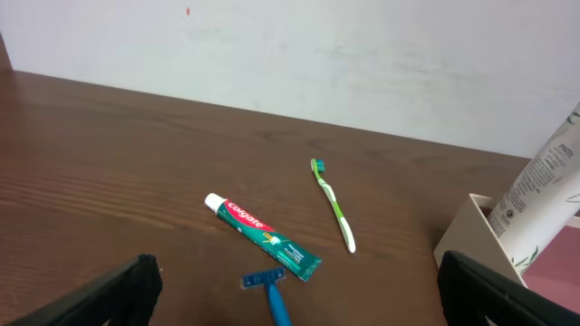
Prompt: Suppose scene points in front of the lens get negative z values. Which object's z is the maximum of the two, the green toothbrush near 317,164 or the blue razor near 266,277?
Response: The blue razor.

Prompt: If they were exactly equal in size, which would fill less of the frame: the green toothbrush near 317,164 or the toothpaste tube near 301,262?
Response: The green toothbrush.

